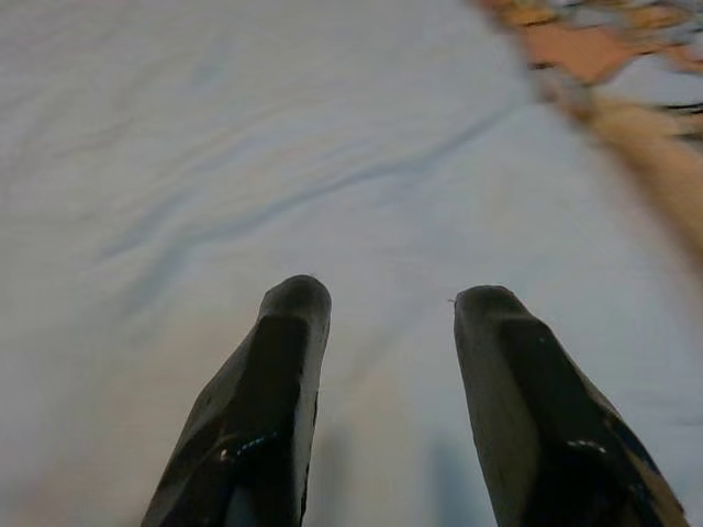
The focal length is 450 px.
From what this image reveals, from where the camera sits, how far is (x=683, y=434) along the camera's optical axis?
6.77 inches

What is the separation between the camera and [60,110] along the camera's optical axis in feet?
0.95

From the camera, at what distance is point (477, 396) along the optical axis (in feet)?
0.29

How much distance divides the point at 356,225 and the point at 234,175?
7.7cm

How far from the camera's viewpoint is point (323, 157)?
26.9 centimetres

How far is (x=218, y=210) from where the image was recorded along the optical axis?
0.23 meters

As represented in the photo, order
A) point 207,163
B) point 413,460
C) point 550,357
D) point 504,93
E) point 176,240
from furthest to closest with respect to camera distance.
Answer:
point 504,93, point 207,163, point 176,240, point 413,460, point 550,357

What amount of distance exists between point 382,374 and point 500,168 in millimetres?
164

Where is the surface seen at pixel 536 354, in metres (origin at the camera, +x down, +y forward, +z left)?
(0.014, 0.069, -0.028)

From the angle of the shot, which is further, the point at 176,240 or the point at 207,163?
the point at 207,163

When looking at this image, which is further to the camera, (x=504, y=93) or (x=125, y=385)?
(x=504, y=93)

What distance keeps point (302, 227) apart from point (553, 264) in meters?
0.12

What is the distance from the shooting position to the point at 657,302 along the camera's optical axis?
0.21 metres

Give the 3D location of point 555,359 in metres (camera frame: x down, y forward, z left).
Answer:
(0.014, 0.068, -0.030)

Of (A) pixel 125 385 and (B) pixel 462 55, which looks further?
(B) pixel 462 55

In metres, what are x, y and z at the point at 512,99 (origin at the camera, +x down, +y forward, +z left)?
(-0.125, 0.334, -0.118)

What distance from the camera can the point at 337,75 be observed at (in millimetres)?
354

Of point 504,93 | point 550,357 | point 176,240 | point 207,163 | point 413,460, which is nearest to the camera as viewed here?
point 550,357

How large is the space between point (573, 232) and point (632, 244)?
0.03 m

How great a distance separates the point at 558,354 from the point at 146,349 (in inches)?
6.13

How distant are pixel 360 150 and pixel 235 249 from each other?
0.11 metres

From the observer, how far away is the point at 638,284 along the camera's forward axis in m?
0.21

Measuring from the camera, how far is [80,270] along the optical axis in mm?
197
